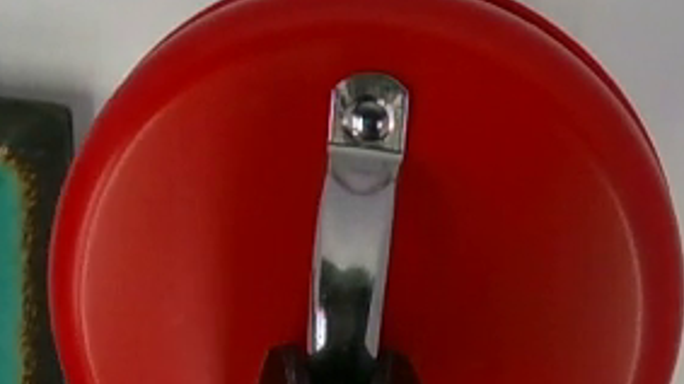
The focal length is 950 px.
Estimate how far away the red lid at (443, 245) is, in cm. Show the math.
Real size ≈ 9.8 cm
Edges: (56, 219), (680, 261)
Size in pixels = √((680 − 56)² + (261 − 219)²) = 625 px
Distance from the camera = focal length × real size / size in pixels = 950 × 9.8 / 625 = 14.9 cm
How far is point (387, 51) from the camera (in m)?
0.136
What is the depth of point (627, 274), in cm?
14.4
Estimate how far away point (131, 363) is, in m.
0.154
